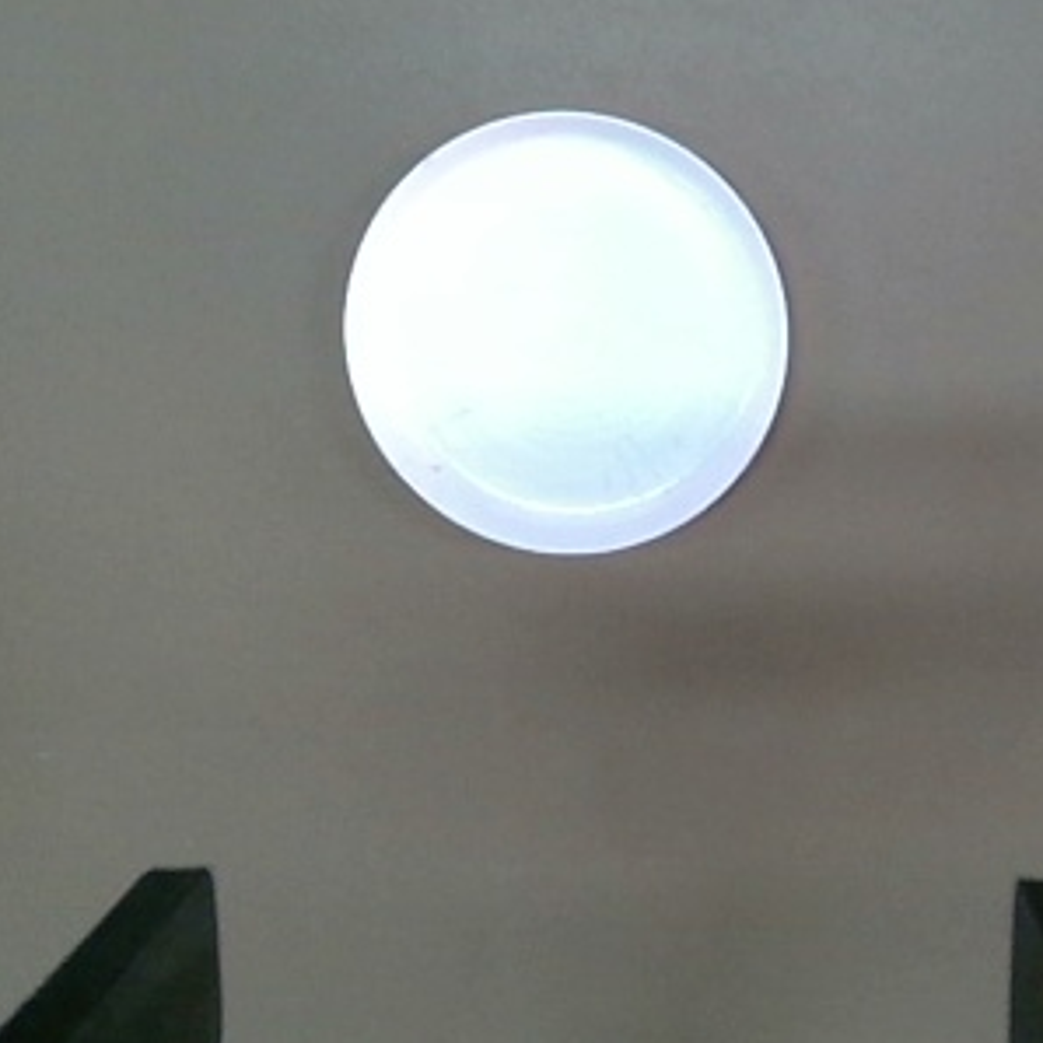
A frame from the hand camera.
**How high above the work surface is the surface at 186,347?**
0.00 metres

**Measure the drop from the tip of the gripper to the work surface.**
0.42 metres

